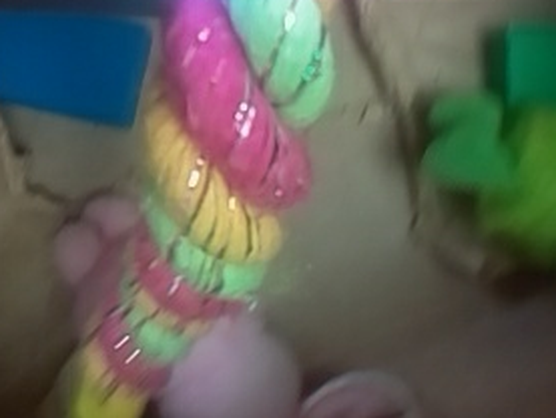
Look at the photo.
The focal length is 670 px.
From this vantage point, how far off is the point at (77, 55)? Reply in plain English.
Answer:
Maybe 0.174 meters.
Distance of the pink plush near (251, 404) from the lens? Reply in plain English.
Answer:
The camera is 0.154 meters from the pink plush near (251, 404).
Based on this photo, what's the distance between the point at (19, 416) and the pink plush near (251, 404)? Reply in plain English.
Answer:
They're about 0.063 meters apart.
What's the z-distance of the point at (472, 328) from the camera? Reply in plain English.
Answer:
Looks like 0.174 meters.
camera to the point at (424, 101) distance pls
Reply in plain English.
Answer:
0.178 meters, roughly.
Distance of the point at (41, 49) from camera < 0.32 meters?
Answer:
yes
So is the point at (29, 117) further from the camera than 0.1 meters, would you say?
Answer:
yes
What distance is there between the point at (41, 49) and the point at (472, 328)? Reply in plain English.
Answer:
Just about 0.135 meters.
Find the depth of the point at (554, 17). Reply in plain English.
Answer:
I'd say 0.168 meters.
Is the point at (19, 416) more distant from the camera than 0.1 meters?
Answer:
yes
